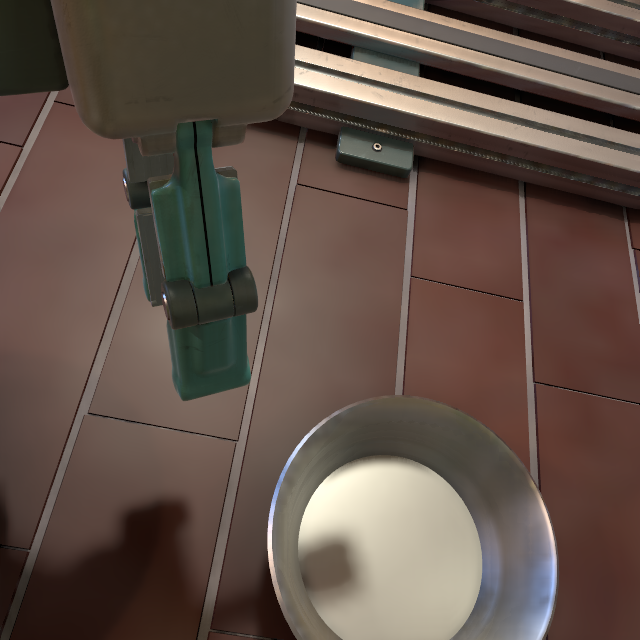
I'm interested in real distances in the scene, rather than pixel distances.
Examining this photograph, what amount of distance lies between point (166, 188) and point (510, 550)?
0.279m

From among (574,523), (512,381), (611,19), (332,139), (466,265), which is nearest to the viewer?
(574,523)

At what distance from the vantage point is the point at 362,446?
14.09 inches

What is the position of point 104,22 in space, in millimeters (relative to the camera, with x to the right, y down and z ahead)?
(-43, -59, 122)

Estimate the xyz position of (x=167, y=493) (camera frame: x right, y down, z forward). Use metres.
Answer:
(-0.084, 0.096, 0.338)

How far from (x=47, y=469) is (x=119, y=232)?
0.159 m

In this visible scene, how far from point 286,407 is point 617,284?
0.281 meters

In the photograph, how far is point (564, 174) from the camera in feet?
1.629

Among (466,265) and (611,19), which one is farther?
(611,19)

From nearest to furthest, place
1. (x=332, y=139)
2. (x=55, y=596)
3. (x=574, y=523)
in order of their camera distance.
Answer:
1. (x=55, y=596)
2. (x=574, y=523)
3. (x=332, y=139)

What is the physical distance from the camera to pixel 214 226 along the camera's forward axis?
16.7cm

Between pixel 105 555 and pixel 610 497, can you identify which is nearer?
pixel 105 555

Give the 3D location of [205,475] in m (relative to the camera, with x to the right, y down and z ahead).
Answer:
(-0.065, 0.088, 0.347)

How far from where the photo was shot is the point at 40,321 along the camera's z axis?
369mm

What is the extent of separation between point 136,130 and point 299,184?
0.326m

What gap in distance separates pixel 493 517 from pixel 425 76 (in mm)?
381

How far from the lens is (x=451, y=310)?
433 millimetres

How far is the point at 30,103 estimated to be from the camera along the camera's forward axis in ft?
1.454

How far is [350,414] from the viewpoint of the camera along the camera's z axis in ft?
1.081

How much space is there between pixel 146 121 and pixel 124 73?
0.46 inches

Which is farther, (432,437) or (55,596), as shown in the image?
(432,437)

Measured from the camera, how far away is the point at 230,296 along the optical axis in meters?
0.178

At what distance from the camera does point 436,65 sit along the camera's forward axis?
52.8 cm
